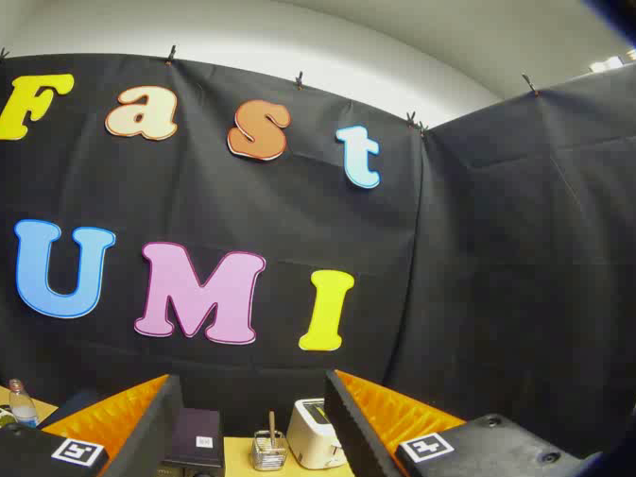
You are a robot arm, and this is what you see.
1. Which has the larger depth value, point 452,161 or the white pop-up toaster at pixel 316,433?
Point 452,161
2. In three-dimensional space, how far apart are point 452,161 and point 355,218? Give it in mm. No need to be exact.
517 millimetres
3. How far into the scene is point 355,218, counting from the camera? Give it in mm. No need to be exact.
1030 millimetres
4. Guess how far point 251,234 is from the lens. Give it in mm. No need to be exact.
871 millimetres
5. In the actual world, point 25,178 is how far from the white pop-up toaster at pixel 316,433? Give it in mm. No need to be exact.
1175 millimetres
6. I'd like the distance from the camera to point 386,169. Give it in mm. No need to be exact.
1110 millimetres
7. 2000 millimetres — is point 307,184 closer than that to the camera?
Yes
